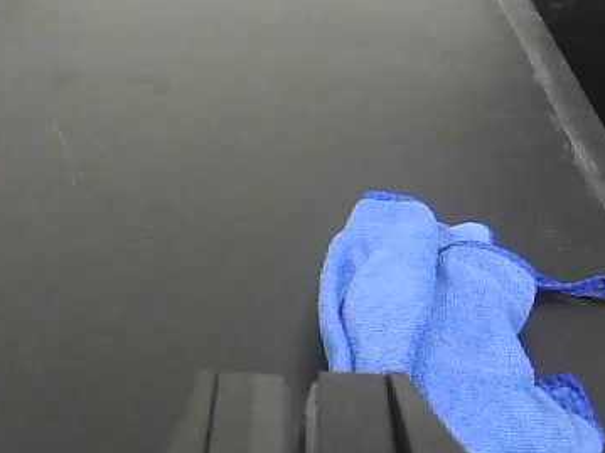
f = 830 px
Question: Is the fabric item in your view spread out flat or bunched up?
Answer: It is bunched up and loosely folded.

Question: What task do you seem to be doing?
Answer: I seem to be handling a blue cloth, perhaps to pick it up or fold it, though the exact goal isn't clear.

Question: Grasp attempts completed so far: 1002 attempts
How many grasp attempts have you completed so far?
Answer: I have completed 1002 grasp attempts so far.

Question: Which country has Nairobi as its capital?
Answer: Kenya

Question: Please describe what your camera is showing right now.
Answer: A crumpled blue cloth with darker blue edging lies on a dark, flat surface, with the dark gripper fingers visible at the bottom of the view.

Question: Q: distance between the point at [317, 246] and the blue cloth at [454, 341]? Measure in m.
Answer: Approx. 0.118 meters.

